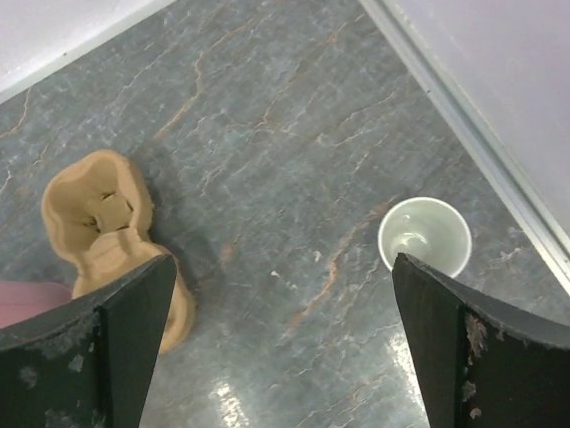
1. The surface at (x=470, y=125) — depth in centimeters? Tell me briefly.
Roughly 40.5 cm from the viewpoint.
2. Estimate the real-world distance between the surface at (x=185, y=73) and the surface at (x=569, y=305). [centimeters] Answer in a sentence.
It comes to 47.5 cm.
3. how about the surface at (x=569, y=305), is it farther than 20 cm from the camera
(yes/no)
yes
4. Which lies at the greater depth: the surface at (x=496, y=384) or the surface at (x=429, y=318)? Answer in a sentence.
The surface at (x=429, y=318), it's more distant.
